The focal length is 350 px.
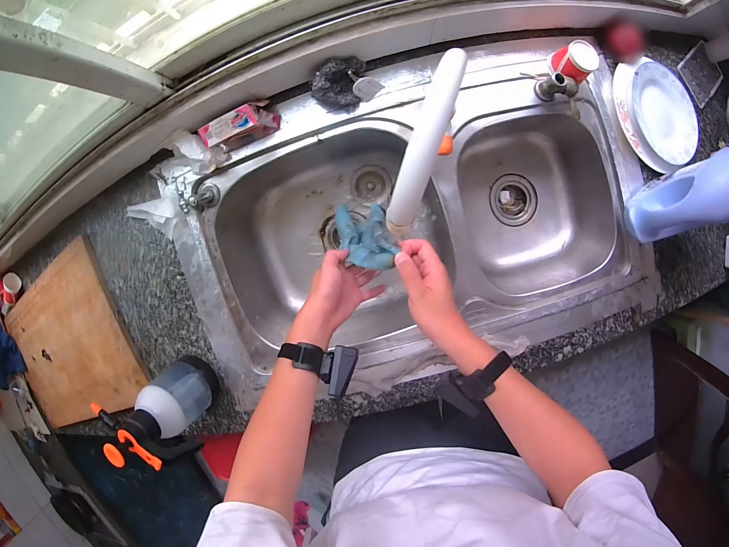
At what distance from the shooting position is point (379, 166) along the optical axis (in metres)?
0.716

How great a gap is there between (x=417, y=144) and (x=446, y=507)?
367 mm

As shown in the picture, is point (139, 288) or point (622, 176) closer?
point (622, 176)

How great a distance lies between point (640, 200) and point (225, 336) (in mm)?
779

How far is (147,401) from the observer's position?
47.1 cm

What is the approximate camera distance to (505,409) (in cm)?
37.6

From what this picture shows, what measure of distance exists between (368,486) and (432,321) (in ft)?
0.917

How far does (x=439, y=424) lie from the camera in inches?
24.05

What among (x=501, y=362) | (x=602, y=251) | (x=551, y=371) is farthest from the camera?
(x=551, y=371)

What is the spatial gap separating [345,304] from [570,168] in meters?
0.533

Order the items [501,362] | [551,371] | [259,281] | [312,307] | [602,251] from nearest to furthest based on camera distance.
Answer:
1. [501,362]
2. [312,307]
3. [602,251]
4. [259,281]
5. [551,371]

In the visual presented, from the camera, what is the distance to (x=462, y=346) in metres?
0.396

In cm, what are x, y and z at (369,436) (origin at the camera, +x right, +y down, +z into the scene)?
(1.4, 31.5, 62.5)

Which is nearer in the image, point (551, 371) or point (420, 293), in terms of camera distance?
point (420, 293)

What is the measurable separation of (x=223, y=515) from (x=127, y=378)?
1.742 ft

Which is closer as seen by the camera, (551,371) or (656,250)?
(656,250)

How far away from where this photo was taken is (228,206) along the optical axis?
60.5 cm

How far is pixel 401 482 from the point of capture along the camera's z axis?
435 millimetres

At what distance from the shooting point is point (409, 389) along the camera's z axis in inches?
23.54

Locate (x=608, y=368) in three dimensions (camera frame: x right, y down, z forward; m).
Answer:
(1.147, 0.432, 1.289)

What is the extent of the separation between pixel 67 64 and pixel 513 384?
2.081ft

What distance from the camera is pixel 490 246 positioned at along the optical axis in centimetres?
68.8

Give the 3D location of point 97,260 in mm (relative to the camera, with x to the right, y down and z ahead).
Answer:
(-578, -30, 596)
